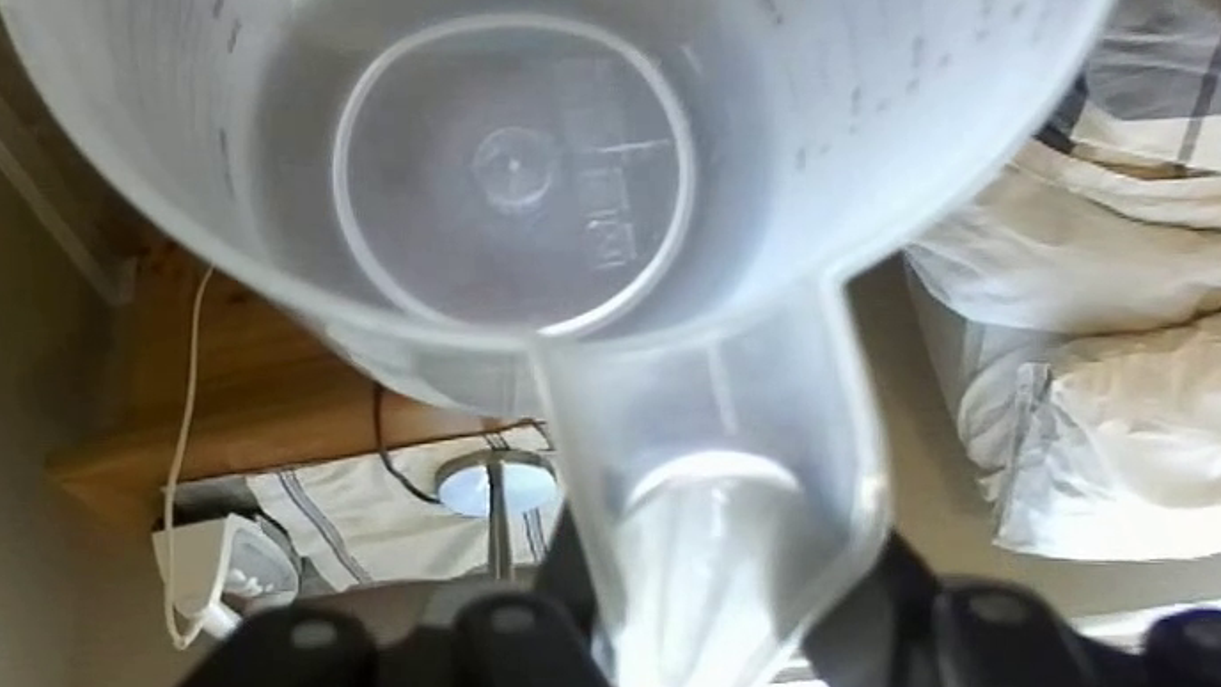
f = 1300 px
<question>Is `depth(the handle) - depth(the measuring cup)` negative or positive?
[1] negative [2] positive</question>
<answer>[1]</answer>
<question>Making a collage where they overlap and the real depth order is kept, which of the measuring cup or the handle goes behind?
[1] the handle [2] the measuring cup</question>
<answer>[2]</answer>
<question>In OpenGL-style texture coordinates with v = 0 at the bottom of the image, which has the greater v, the handle or the measuring cup?
[1] the handle [2] the measuring cup</question>
<answer>[2]</answer>
